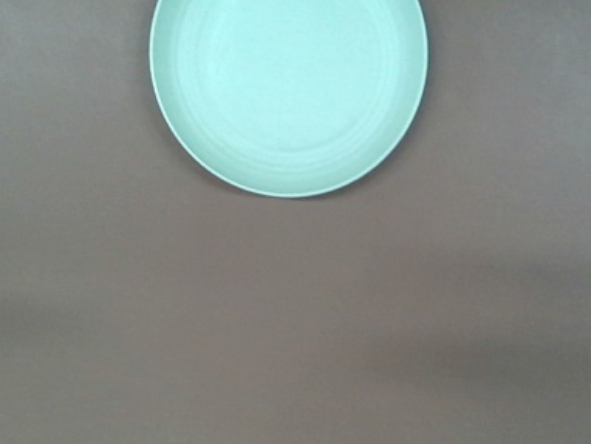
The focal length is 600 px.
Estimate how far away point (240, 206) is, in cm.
53.2
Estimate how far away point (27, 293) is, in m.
0.549
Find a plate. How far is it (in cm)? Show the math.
Pixel: (290, 51)
Edge pixels: (150, 51), (427, 51)
Size in pixels = 427 - 150 = 277 px
Real size: about 22.6 cm
Distance = focal length * real size / size in pixels = 600 * 22.6 / 277 = 49.0 cm
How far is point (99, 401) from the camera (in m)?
0.572
